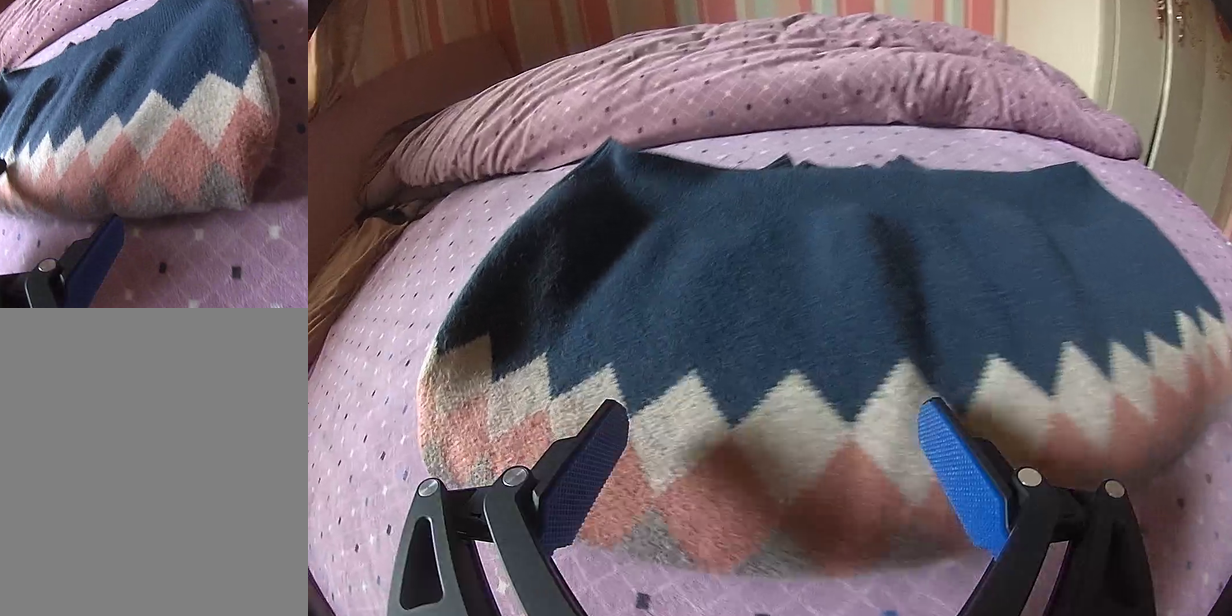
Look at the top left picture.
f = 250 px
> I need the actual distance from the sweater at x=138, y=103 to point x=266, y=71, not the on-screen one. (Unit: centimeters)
9.7 centimeters
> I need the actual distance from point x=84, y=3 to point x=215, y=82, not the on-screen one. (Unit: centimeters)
55.4 centimeters
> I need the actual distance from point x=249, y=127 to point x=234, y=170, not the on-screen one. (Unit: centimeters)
2.4 centimeters
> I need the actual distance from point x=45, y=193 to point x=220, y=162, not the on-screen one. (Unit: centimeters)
15.9 centimeters
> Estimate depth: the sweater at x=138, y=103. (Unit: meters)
0.187 meters
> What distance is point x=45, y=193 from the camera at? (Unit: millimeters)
207 millimeters
